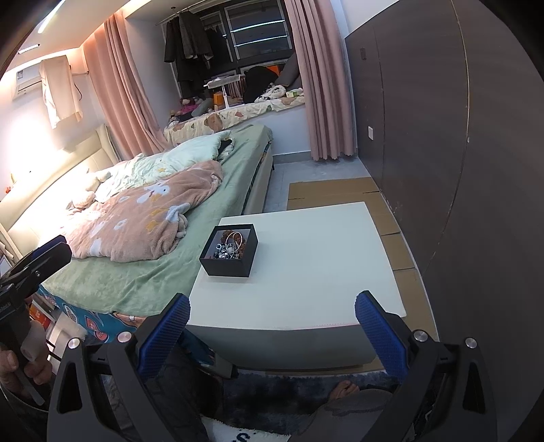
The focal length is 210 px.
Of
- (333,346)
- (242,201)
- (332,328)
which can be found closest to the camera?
(332,328)

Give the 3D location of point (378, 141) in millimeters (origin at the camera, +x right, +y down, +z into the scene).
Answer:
(726, -619, 1191)

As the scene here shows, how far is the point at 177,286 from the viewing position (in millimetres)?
481

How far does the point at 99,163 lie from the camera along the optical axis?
1763 mm

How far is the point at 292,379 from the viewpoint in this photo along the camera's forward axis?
60.4 centimetres

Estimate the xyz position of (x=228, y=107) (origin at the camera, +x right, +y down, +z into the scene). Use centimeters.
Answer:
(-43.1, -123.9, 176.9)

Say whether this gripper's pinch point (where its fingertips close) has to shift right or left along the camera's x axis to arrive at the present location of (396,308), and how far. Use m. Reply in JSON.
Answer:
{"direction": "right", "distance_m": 0.224}

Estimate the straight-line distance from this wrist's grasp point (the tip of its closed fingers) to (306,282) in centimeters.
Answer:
30.3

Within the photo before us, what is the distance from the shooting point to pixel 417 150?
0.716 meters

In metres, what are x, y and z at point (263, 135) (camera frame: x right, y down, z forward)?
(-0.068, -0.767, 1.527)

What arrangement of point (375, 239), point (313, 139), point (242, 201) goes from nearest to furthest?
point (375, 239) < point (242, 201) < point (313, 139)

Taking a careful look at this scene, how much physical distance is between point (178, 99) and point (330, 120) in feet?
6.944

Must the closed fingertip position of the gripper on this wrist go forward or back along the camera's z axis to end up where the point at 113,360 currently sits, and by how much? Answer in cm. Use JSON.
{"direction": "back", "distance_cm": 8.1}

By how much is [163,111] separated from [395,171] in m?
2.494

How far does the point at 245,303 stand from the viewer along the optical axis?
1.330 ft

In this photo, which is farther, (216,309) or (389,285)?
(216,309)

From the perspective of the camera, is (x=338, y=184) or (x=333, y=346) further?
(x=338, y=184)

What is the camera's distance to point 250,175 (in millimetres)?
1091

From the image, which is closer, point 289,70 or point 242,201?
point 242,201

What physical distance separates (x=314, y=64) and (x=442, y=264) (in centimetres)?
164.0

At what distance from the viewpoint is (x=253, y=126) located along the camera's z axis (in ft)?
5.574

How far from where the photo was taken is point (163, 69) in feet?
5.878

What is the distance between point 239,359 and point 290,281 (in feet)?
1.071

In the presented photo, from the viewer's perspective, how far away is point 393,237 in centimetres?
100.8

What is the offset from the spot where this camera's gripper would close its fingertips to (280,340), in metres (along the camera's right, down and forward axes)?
(0.016, 0.177, 0.251)

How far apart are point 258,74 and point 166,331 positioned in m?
2.458

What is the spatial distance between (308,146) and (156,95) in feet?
6.203
